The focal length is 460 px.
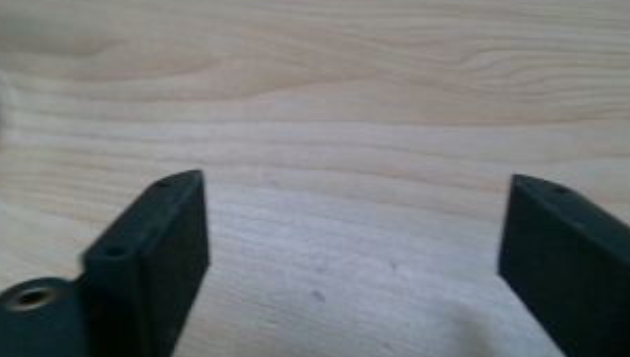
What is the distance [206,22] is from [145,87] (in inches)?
1.78

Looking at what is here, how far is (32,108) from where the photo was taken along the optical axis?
18.3 centimetres

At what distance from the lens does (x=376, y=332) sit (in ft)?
0.384

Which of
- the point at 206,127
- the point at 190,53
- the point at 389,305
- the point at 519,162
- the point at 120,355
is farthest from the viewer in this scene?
the point at 190,53

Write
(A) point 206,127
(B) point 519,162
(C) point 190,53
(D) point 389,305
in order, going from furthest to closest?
1. (C) point 190,53
2. (A) point 206,127
3. (B) point 519,162
4. (D) point 389,305

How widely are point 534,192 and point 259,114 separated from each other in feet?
0.345

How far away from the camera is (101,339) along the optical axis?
67 mm

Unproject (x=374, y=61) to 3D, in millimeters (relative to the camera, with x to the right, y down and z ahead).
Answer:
(23, -45, 179)

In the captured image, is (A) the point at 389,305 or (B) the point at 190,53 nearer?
(A) the point at 389,305

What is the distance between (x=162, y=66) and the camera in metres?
0.190

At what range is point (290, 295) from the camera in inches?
4.93

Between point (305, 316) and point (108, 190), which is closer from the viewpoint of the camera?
point (305, 316)

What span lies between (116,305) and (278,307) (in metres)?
0.062

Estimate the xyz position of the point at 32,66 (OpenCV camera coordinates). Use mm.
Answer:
(-123, -49, 200)

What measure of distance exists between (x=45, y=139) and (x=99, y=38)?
6.0 cm

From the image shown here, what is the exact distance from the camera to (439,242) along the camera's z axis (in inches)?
5.14

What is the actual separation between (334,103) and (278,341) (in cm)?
8.7

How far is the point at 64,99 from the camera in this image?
184 mm

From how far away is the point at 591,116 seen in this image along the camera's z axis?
154 millimetres

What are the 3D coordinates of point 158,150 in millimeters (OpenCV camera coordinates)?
(-55, -10, 162)

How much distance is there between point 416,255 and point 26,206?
0.128 meters

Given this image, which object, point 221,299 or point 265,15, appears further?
point 265,15

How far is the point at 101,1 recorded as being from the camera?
226mm
